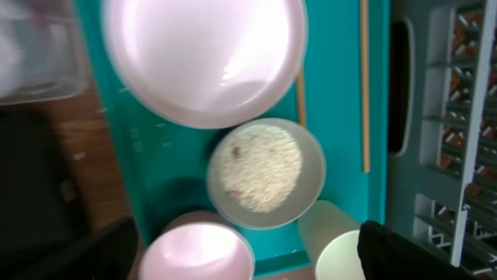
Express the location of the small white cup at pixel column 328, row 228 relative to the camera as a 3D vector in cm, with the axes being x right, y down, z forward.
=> 8.2, 9.1, 26.2
